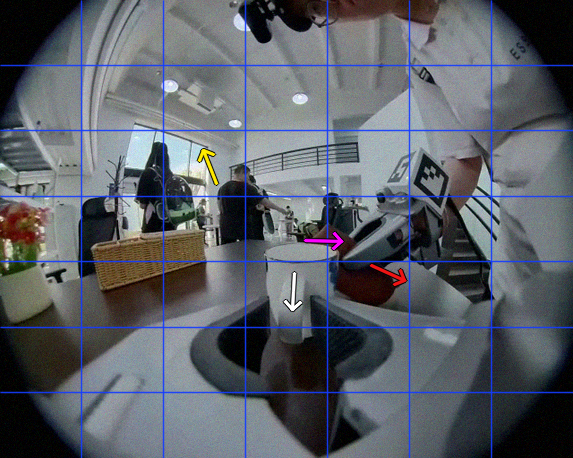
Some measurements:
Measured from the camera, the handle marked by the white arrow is 3.5 in away.
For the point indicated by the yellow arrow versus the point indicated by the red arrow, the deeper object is the point indicated by the yellow arrow.
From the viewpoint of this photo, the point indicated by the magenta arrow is 7.3 in away.
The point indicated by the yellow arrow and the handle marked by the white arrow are 267.4 in apart.
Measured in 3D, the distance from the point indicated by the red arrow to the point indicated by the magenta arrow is 7.2 in.
